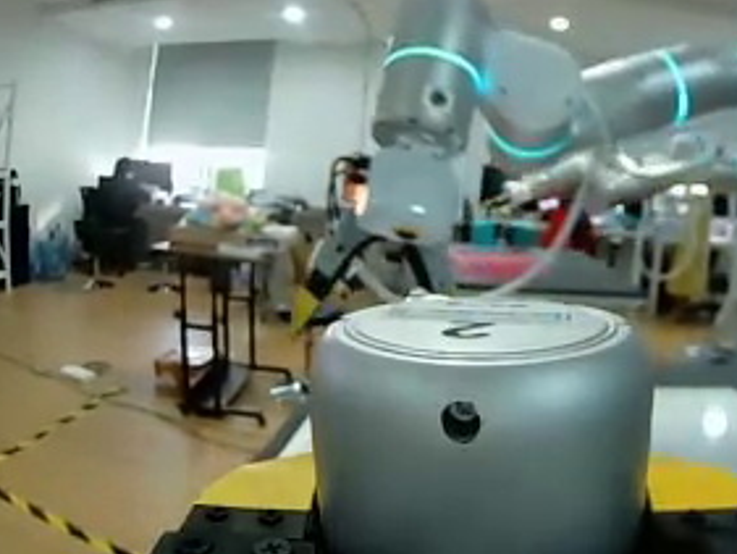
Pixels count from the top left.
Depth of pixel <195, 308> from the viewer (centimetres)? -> Looks like 383.2cm.
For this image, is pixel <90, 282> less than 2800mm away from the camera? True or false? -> False
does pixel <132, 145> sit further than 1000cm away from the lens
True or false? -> False
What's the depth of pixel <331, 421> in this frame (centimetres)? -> Its depth is about 7.9cm.
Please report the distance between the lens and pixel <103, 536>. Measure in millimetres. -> Its depth is about 1440mm.
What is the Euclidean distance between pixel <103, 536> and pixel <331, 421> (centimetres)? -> Best guess: 177.9cm.
